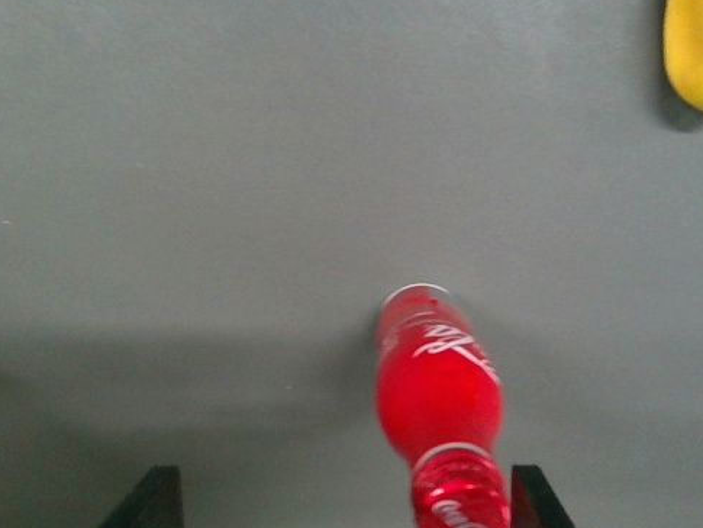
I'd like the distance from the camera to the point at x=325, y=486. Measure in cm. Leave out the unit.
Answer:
34.9
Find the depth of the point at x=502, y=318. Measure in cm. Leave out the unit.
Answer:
32.8
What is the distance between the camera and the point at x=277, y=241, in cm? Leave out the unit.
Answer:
32.2
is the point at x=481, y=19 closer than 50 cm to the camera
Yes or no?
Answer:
Yes
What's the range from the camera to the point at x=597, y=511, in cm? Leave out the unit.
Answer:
35.0
